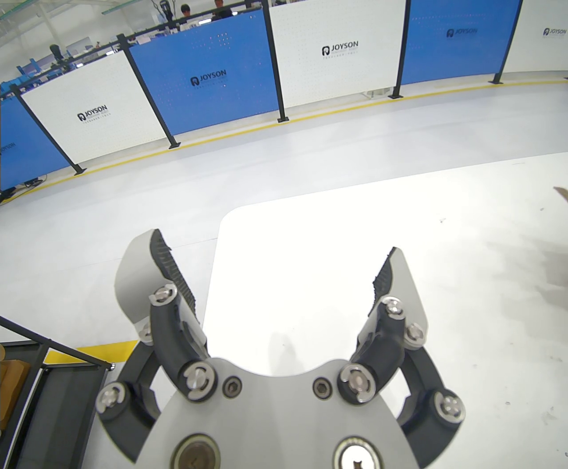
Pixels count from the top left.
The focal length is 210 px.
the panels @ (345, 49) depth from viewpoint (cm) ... 219
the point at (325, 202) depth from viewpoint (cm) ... 40
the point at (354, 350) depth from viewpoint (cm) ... 23
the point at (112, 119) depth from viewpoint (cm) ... 230
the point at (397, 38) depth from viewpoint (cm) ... 211
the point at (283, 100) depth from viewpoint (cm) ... 254
